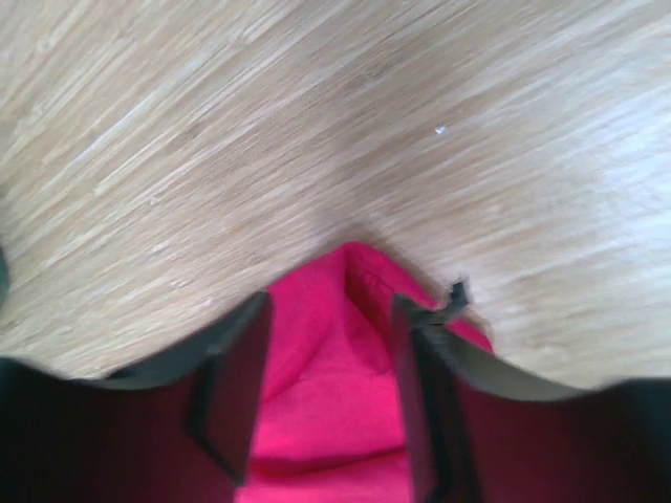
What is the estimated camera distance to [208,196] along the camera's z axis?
20.5cm

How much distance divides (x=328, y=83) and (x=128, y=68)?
10.0cm

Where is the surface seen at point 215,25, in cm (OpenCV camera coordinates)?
(-5.1, -9.4, 16.9)

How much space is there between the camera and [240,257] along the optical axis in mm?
213

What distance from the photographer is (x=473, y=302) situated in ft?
0.59

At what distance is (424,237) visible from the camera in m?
0.18

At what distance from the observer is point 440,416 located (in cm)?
7.8

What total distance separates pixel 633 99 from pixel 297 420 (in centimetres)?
20.8

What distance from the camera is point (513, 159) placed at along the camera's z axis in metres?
0.15

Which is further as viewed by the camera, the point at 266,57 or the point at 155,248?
the point at 155,248

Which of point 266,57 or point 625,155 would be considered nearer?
point 625,155

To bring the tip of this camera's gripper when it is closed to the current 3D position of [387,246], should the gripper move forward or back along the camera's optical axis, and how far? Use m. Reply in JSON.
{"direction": "forward", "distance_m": 0.034}

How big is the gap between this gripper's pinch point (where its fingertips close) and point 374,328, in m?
0.05

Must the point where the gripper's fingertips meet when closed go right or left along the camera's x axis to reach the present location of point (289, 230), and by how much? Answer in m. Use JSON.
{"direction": "left", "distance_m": 0.020}

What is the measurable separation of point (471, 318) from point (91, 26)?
220 mm

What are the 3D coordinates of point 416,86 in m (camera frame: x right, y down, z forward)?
(0.030, -0.062, 0.154)

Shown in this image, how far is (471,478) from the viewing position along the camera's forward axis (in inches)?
2.63

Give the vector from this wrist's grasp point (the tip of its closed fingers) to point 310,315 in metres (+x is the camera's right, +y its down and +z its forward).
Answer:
(-0.010, 0.013, 0.048)

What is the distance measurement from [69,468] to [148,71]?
0.621 ft

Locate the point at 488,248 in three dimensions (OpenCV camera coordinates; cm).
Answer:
(6.2, -0.1, 17.0)

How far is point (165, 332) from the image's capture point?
0.838 feet

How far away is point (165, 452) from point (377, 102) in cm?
14.0

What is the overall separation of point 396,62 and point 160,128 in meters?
0.12

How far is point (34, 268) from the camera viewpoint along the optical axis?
27.3cm

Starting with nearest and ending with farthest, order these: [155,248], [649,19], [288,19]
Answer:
[649,19] < [288,19] < [155,248]

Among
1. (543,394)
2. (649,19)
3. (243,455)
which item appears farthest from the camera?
(649,19)

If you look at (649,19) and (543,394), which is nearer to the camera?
(543,394)
